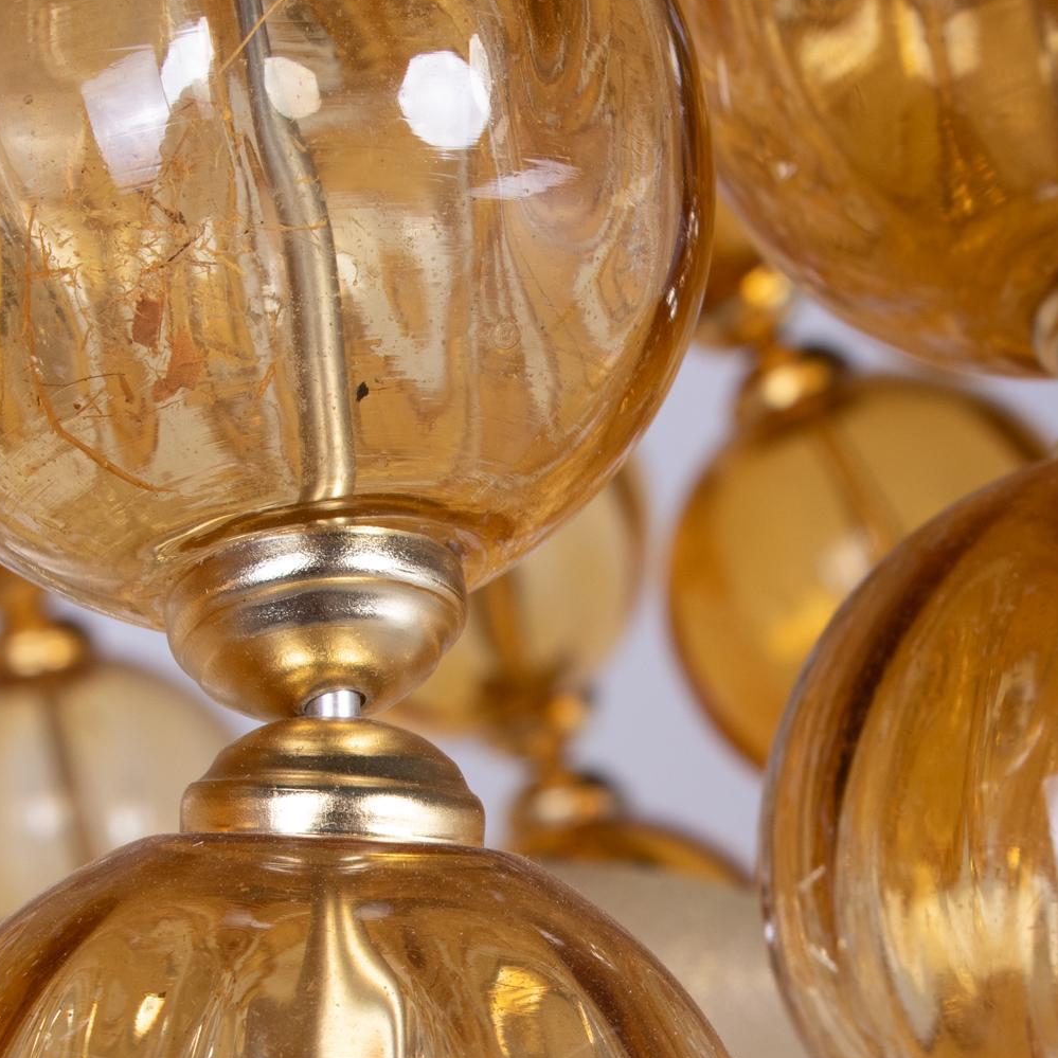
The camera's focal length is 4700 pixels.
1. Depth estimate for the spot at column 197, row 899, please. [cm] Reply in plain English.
The spot at column 197, row 899 sits about 36.4cm away.
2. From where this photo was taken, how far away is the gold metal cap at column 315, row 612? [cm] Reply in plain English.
The camera is 37.9cm from the gold metal cap at column 315, row 612.
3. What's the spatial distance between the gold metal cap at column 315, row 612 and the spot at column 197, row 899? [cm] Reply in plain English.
2.8cm
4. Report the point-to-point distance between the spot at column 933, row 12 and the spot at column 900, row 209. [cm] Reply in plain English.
I get 1.9cm.
